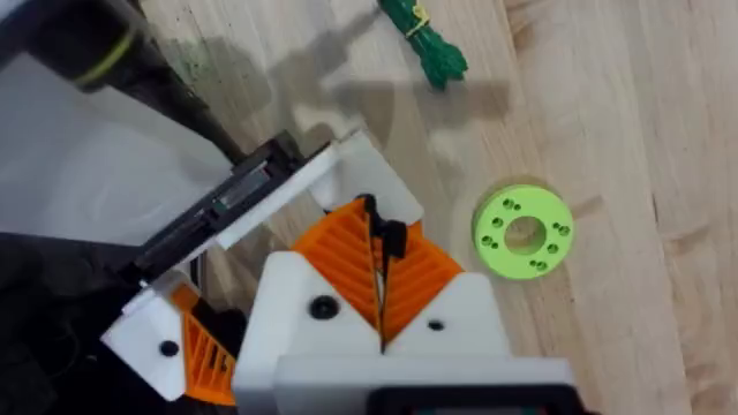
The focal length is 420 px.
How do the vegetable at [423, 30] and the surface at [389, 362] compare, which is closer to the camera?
The surface at [389, 362] is closest.
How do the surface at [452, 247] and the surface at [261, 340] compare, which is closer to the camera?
The surface at [261, 340] is closest.
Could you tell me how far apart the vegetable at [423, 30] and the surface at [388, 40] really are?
The distance is about 3.5 cm.
